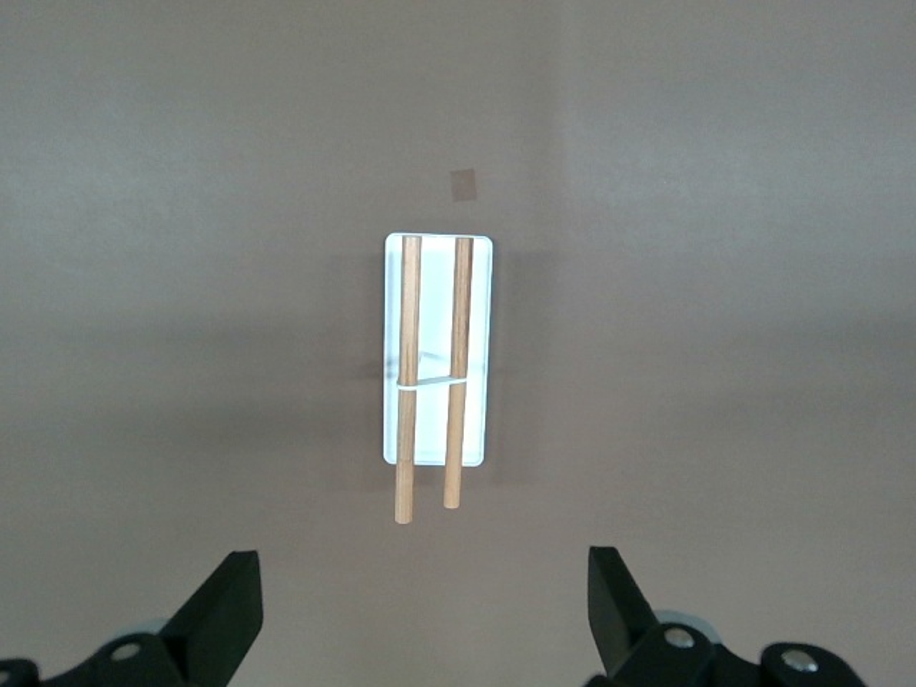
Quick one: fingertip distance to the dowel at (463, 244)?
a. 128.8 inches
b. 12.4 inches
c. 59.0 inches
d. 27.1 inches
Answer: b. 12.4 inches
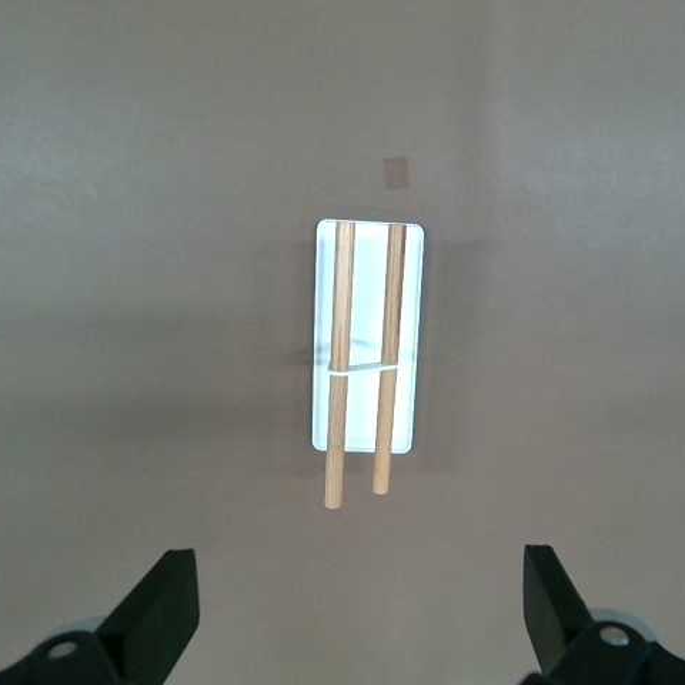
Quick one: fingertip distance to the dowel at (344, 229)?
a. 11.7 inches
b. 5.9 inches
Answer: a. 11.7 inches
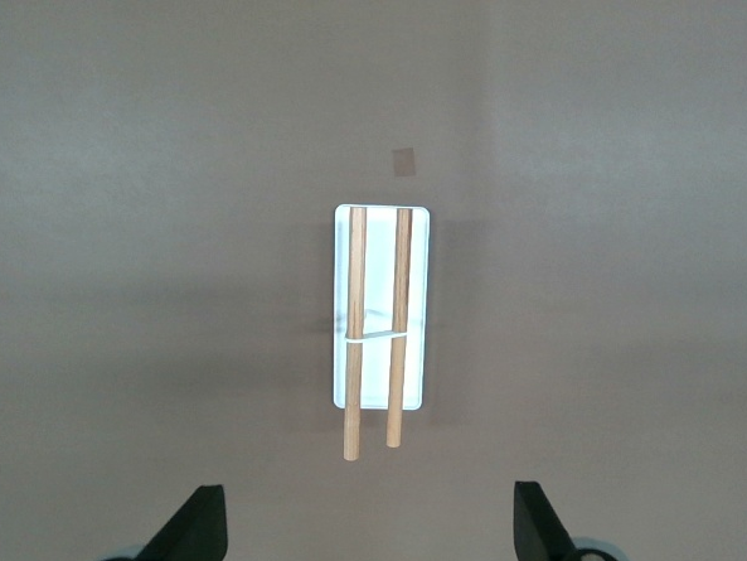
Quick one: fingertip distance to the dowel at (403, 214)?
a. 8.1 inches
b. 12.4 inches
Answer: b. 12.4 inches
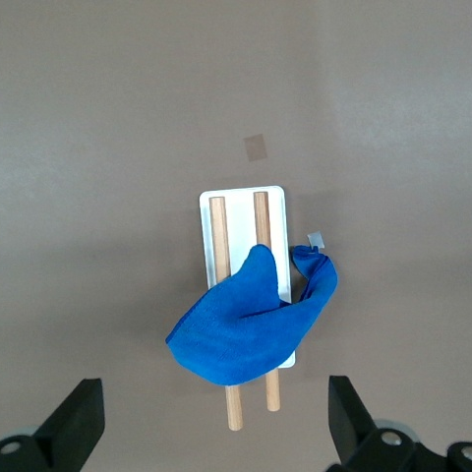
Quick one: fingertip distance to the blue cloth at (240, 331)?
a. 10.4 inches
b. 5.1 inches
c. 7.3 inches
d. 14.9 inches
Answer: c. 7.3 inches
